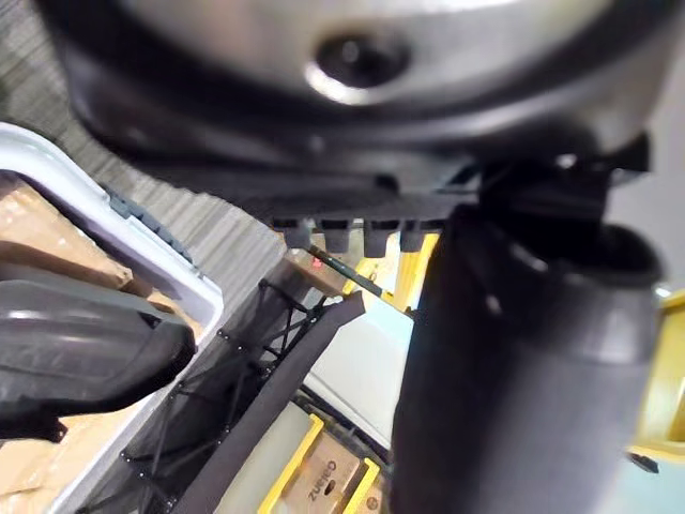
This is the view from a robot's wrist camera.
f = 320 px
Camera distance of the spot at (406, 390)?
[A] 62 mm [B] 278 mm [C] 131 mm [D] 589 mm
A
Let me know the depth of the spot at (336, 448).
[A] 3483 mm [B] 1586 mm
B
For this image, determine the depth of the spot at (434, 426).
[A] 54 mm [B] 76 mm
A
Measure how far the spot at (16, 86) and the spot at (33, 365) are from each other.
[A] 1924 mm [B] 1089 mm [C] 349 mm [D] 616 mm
D
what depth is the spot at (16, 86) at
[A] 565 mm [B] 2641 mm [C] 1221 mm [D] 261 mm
A
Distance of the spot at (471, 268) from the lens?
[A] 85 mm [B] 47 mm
B
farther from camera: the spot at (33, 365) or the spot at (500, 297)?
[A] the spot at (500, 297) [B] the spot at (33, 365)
B
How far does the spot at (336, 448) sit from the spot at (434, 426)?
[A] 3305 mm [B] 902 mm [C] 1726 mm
C
